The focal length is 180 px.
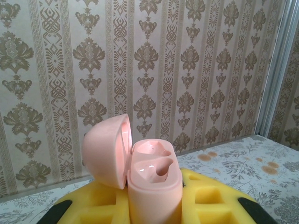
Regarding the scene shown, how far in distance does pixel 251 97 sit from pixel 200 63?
0.313 m

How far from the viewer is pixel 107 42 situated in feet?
1.356

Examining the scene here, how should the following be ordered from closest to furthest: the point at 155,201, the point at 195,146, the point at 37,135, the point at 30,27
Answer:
1. the point at 155,201
2. the point at 30,27
3. the point at 37,135
4. the point at 195,146

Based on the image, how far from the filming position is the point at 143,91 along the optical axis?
0.492 metres

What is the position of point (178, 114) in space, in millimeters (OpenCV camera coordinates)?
(85, 6, 572)

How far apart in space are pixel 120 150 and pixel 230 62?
64.0cm

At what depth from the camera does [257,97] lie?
74.5cm

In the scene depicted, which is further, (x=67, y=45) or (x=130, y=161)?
(x=67, y=45)

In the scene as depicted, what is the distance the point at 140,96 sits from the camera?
0.493 metres

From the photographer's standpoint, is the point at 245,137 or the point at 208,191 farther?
the point at 245,137

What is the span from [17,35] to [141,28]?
0.256 metres

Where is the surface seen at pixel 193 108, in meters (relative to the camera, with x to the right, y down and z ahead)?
(0.139, -0.011, 0.595)

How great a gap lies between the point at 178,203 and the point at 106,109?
41.8 cm

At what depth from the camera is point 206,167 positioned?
0.518m

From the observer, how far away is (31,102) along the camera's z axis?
0.378 m

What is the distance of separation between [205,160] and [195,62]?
29.9 centimetres

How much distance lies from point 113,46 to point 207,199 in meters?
0.414

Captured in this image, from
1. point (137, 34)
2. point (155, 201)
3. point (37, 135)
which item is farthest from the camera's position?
point (137, 34)

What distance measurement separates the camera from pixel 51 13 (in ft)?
1.147

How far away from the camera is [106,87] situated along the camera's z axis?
0.442 m

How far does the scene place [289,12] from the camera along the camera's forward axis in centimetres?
65.1

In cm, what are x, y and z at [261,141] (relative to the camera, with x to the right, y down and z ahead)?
(42.2, 11.4, 68.7)

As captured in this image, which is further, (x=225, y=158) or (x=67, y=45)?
(x=225, y=158)
